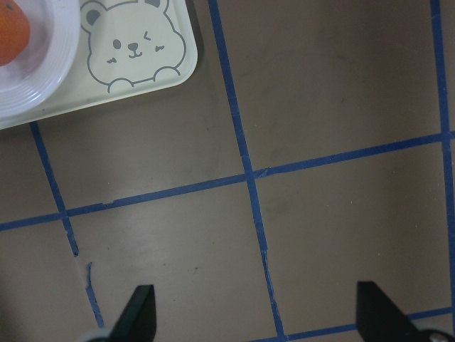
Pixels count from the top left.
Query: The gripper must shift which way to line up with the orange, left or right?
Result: Left.
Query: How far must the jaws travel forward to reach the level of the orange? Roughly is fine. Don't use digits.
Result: Seven inches.
